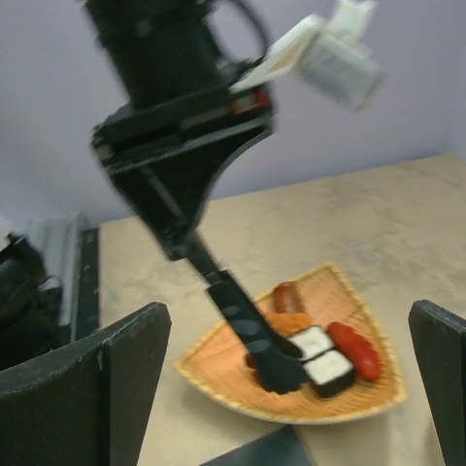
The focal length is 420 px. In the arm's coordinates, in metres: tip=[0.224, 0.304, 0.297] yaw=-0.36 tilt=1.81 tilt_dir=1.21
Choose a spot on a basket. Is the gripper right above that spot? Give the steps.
Basket: at (211, 368)
Going straight down, the gripper lands: below the image
Offset right in the image ≈ -0.089 m
Offset up in the image ≈ 0.183 m
Image right, in the arm's axes = (cos(yaw), sin(yaw)) = (cos(-0.36), sin(-0.36)) = (0.936, -0.352)
Image up, in the arm's axes = (-sin(yaw), cos(yaw)) = (0.352, 0.936)
Move = offset right * image right + offset up * image up = -0.089 * (0.936, -0.352) + 0.183 * (0.352, 0.936) = (-0.019, 0.203) m
New position = tip + move = (0.224, 0.304) + (-0.019, 0.203) = (0.205, 0.507) m
Distance to move = sqrt((-0.019)^2 + 0.203^2) = 0.204 m
Lined up (within 0.02 m)? 0.204 >= 0.02, so no
